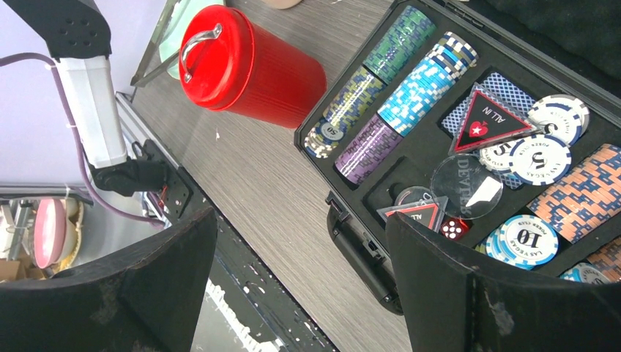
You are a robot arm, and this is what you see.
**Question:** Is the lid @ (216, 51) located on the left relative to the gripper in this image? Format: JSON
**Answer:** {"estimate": true}

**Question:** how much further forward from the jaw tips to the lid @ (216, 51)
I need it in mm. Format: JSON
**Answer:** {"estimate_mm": 223}

